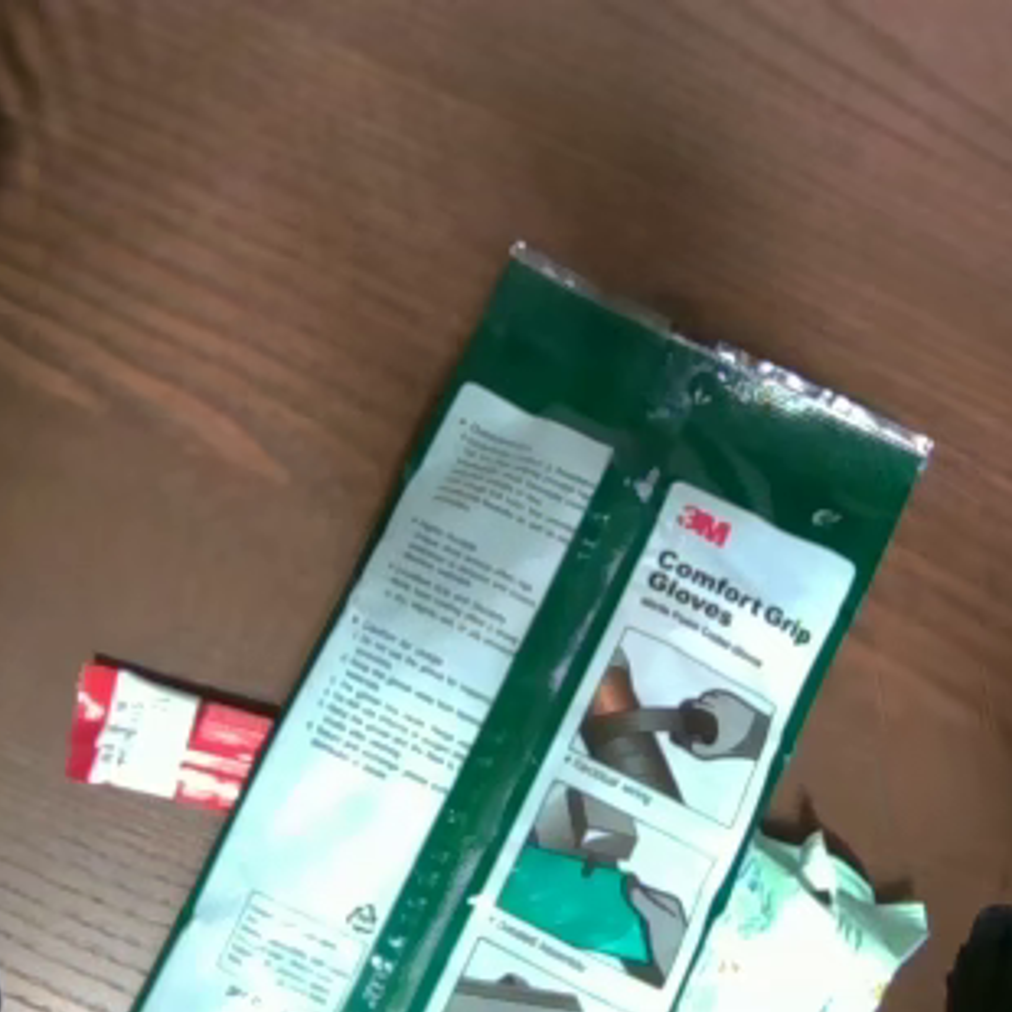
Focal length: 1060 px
**gripper aperture needed for the small red packet seen at column 171, row 742?**
33 millimetres

**Tell me how long the small red packet seen at column 171, row 742 is, end to end.**
52 millimetres

**If I'm looking through this camera, how far away is the small red packet seen at column 171, row 742?**
304 millimetres

**Distance of the green glove packet seen at column 553, row 814 relative to the white packet seen at column 801, row 977?**
83 millimetres

